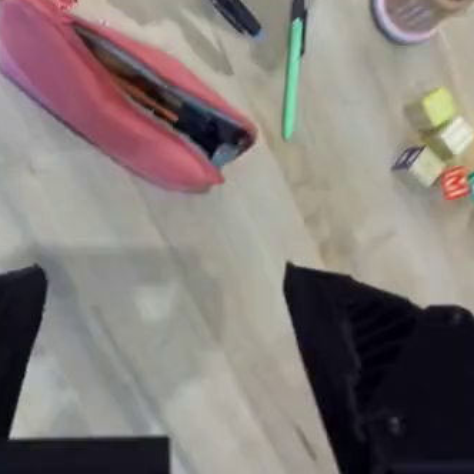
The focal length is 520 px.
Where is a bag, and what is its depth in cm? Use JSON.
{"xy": [120, 94], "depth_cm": 39.4}
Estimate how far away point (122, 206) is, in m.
0.484
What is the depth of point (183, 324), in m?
0.505
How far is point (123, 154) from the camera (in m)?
0.443
